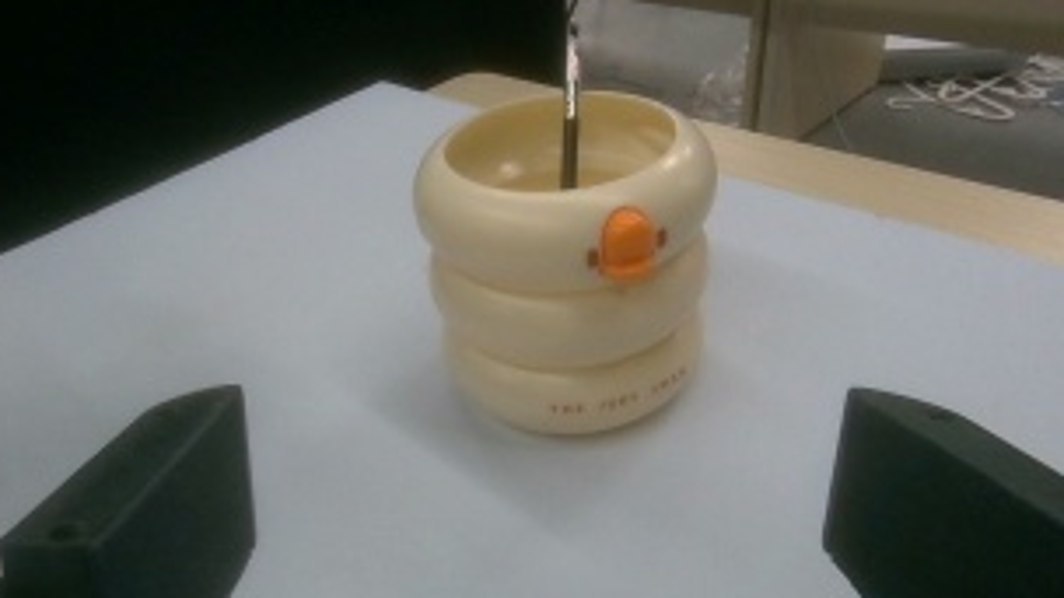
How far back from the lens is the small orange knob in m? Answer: 0.224 m
